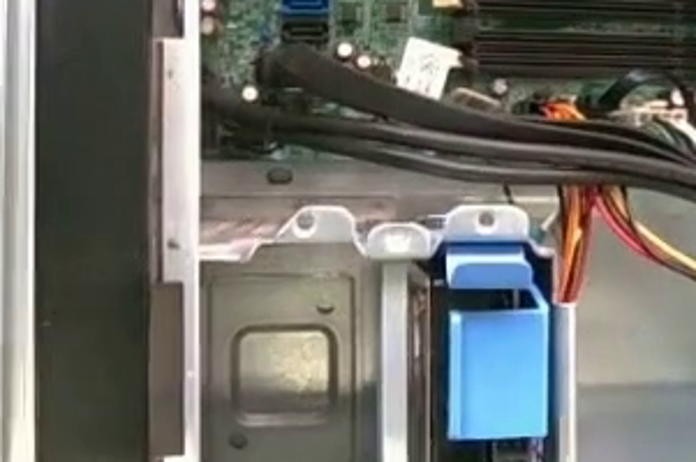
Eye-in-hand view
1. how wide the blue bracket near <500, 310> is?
approx. 21 millimeters
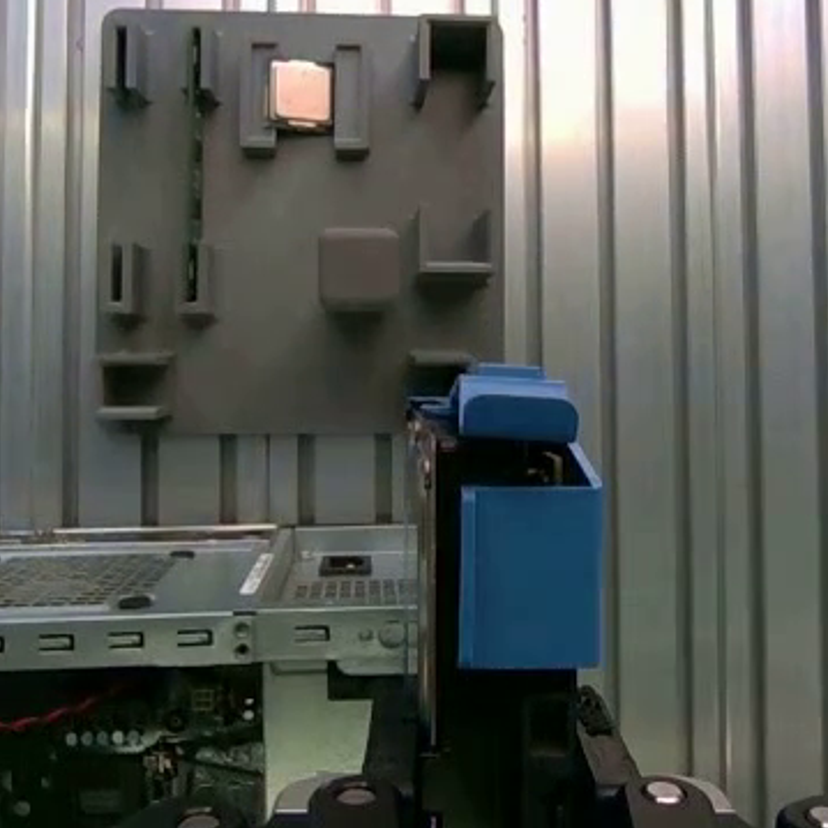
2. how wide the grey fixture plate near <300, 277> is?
approx. 201 millimeters
